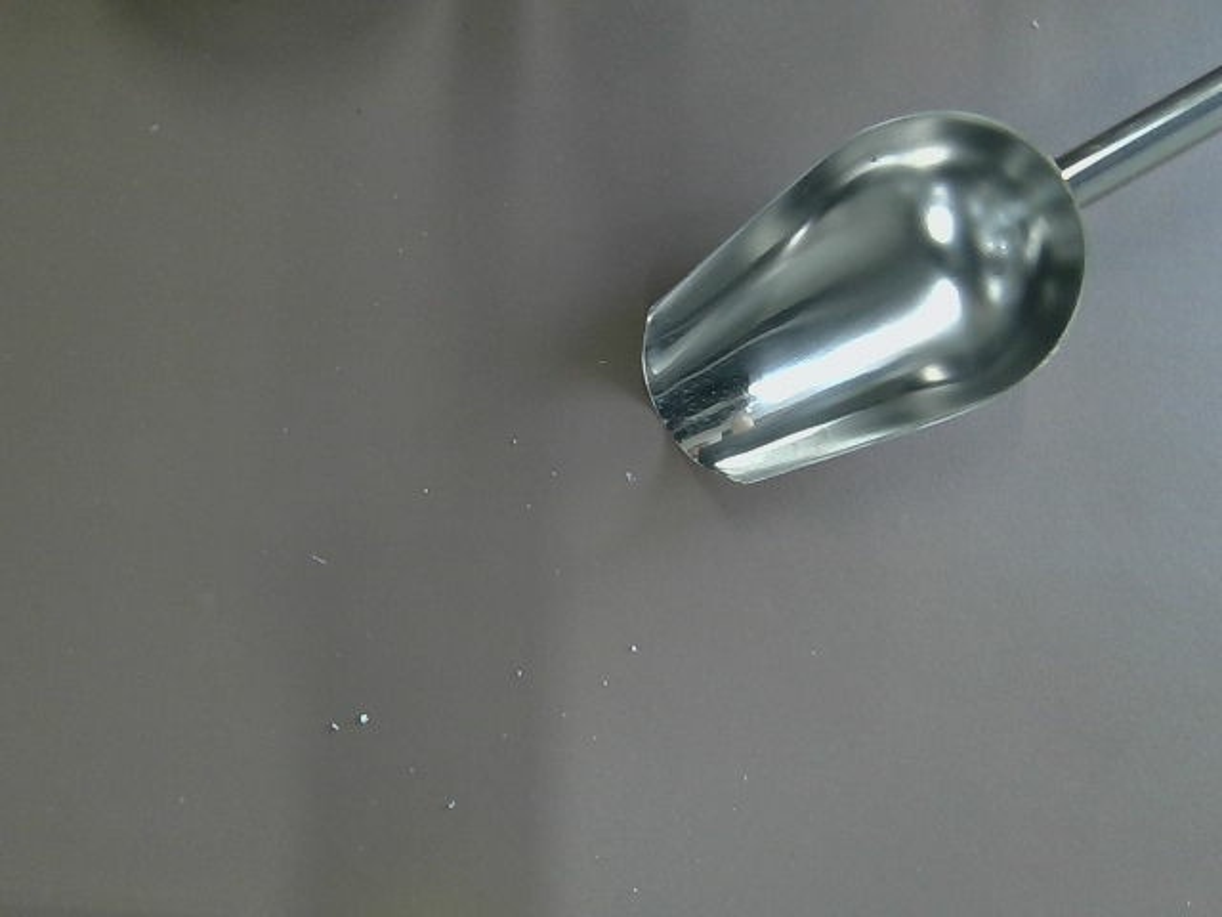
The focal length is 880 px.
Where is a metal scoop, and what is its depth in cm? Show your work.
Position in the image: (905, 281)
Opposite edges: (858, 136), (1034, 367)
Span in the image = sqrt((1034 - 858)^2 + (367 - 136)^2) = 290 px
Actual span: about 9.5 cm
Distance = focal length * actual span / span in the image = 880 * 9.5 / 290 = 28.8 cm
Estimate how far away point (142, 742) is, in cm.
32.6
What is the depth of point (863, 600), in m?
0.32
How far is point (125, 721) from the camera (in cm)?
32.6
